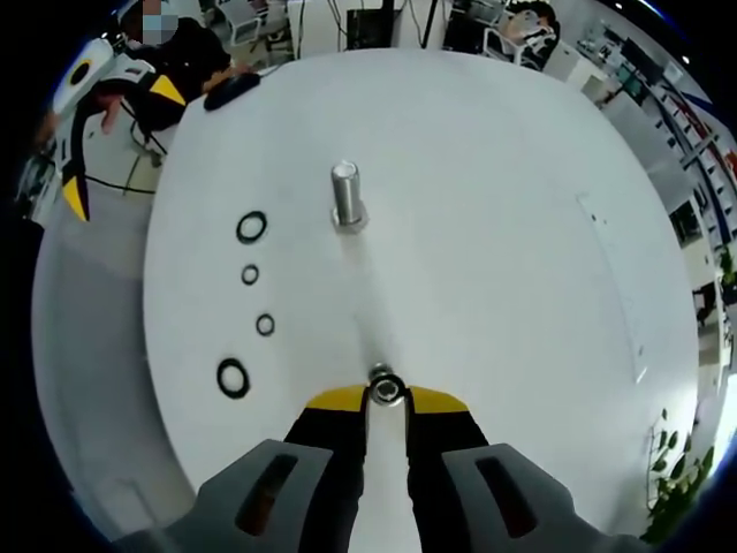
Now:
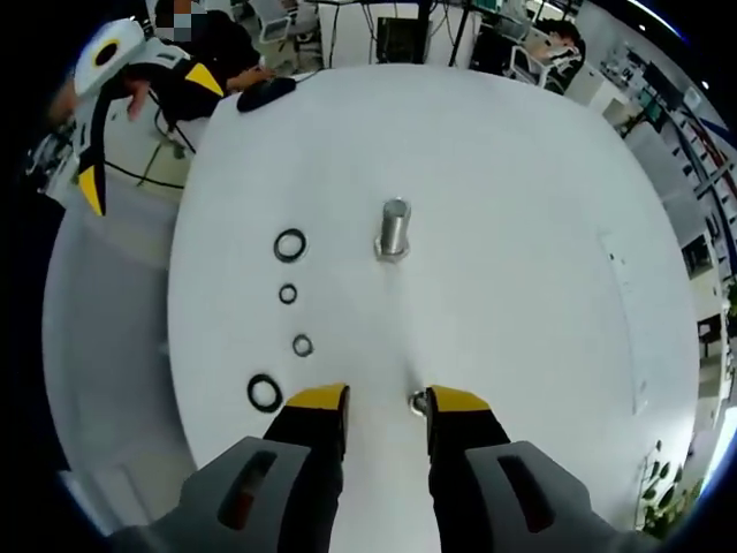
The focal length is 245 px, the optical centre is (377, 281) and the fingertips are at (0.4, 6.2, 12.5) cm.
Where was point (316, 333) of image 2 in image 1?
[278, 311]
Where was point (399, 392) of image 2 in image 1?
[359, 366]
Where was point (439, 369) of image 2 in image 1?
[404, 339]
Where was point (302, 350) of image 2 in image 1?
[265, 329]
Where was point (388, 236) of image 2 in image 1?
[343, 204]
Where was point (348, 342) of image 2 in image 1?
[309, 318]
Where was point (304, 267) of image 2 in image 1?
[265, 247]
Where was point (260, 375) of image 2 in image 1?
[228, 359]
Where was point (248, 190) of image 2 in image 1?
[213, 181]
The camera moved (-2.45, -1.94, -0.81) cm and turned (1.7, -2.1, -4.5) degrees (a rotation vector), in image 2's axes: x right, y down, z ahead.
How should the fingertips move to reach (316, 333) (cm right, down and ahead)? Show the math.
In image 1: (278, 311)
Lens distortion: too large to triangulate
Estimated depth ≈ 19.6 cm
Right of the camera ≈ -5.1 cm
Down from the camera ≈ 4.3 cm
Offset = (right, down, depth) - fingertips = (-5.1, 4.3, 19.6) - (0.4, 6.2, 12.5) = (-5.5, -1.9, 7.1) cm
Is that point where the fingertips would close? no
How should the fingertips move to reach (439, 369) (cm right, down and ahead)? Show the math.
In image 1: (404, 339)
Lens distortion: too large to triangulate
Estimated depth ≈ 19.0 cm
Right of the camera ≈ 5.2 cm
Down from the camera ≈ 7.3 cm
Offset = (right, down, depth) - fingertips = (5.2, 7.3, 19.0) - (0.4, 6.2, 12.5) = (4.8, 1.1, 6.5) cm
Is that point where the fingertips would close? no
